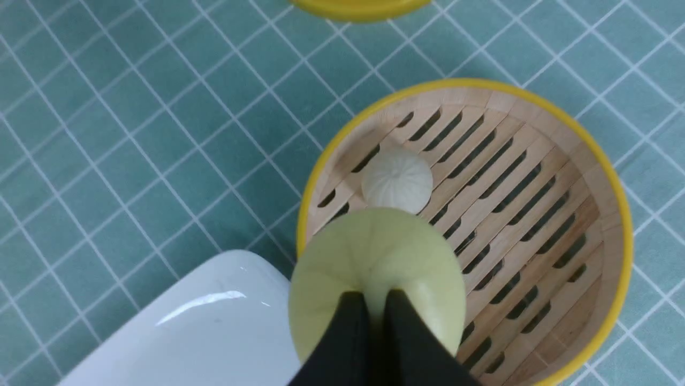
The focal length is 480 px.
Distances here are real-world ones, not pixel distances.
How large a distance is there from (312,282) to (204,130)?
0.34m

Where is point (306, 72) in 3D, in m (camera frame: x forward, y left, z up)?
(0.431, 0.041, 0.115)

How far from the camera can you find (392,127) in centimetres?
38.4

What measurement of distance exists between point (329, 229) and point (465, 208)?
0.25m

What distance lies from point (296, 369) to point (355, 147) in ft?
0.58

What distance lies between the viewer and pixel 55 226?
0.42 m

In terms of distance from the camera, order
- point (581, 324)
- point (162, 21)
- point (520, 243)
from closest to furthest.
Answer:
point (581, 324), point (520, 243), point (162, 21)

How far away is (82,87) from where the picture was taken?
1.473ft

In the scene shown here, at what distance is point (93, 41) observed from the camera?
458mm

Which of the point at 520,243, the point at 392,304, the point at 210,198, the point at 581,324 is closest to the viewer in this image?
the point at 392,304

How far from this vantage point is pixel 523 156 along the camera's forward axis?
37.5cm

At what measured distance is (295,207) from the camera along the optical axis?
0.41 meters

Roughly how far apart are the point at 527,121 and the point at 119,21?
38.0 centimetres

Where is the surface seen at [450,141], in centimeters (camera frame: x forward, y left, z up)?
(37.9, -7.6, 4.7)

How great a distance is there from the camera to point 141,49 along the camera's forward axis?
0.45 metres

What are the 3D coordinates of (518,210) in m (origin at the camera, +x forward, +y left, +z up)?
(0.363, -0.124, -0.006)

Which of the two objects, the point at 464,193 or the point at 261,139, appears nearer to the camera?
the point at 464,193

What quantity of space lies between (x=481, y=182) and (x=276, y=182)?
168mm

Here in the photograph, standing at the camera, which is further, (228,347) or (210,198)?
(210,198)

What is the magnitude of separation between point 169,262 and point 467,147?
0.26 metres

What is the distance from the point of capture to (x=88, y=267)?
0.41 metres

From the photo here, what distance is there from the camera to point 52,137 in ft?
1.45

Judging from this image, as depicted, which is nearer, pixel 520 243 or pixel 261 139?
pixel 520 243
